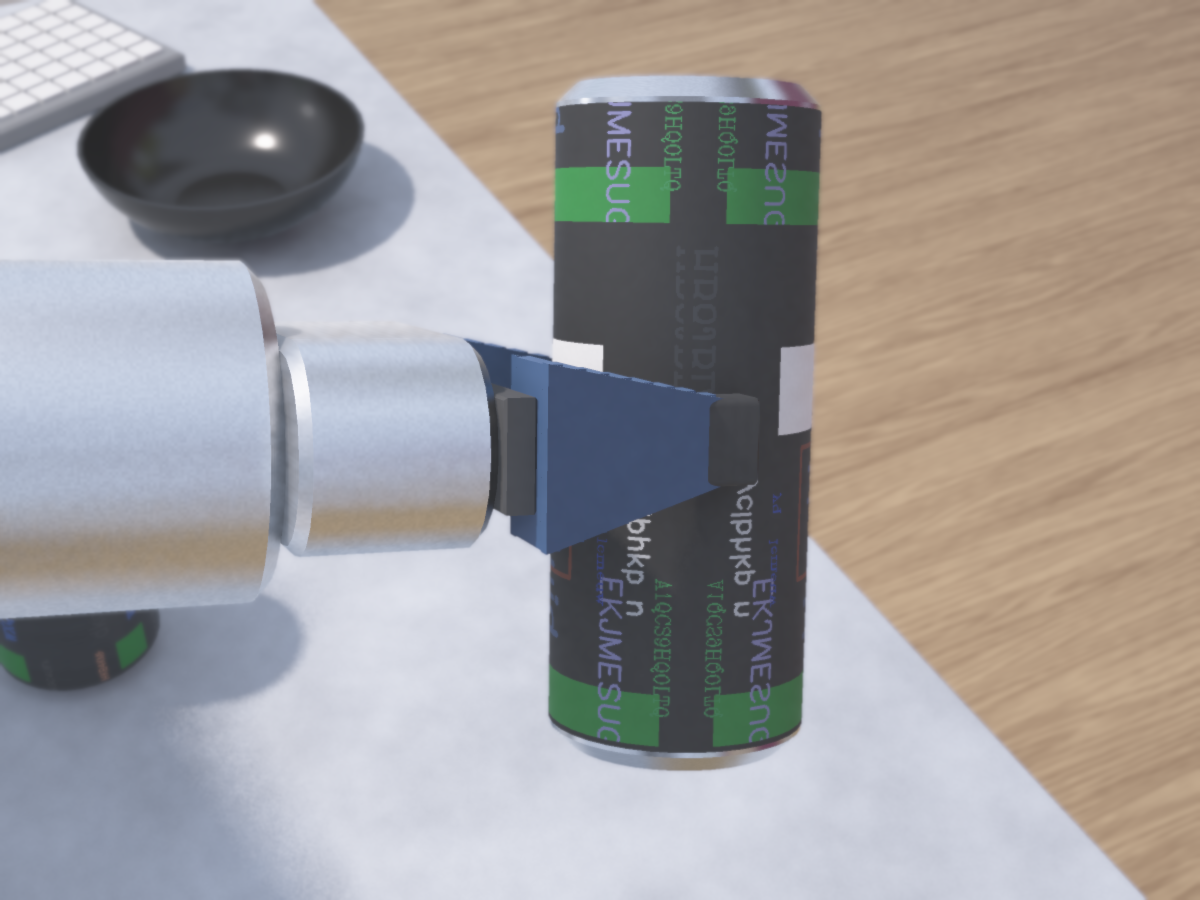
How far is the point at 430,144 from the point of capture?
1.03 m

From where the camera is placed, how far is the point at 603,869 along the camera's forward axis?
626mm

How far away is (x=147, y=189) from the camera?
0.97 meters

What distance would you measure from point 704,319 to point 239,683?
43.0cm

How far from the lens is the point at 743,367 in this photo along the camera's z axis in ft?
1.05

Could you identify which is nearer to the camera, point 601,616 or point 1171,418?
point 601,616

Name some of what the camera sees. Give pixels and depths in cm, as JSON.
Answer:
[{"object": "bowl", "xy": [222, 152], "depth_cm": 100.3}]

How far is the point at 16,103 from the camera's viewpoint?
1.03 meters

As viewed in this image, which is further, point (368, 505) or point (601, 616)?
point (601, 616)

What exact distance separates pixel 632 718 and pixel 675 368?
0.07 meters

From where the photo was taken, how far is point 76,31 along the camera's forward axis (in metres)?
1.10

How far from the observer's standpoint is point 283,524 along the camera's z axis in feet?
0.96

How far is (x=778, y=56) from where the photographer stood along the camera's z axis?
2.87 m

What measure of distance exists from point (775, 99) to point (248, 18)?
916 mm

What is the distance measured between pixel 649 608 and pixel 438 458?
6.2 cm

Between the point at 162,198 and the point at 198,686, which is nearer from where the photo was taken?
the point at 198,686

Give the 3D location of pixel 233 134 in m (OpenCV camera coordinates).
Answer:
(-0.219, -0.188, 1.006)

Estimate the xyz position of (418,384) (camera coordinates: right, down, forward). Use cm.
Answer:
(-3.1, -1.1, 28.4)
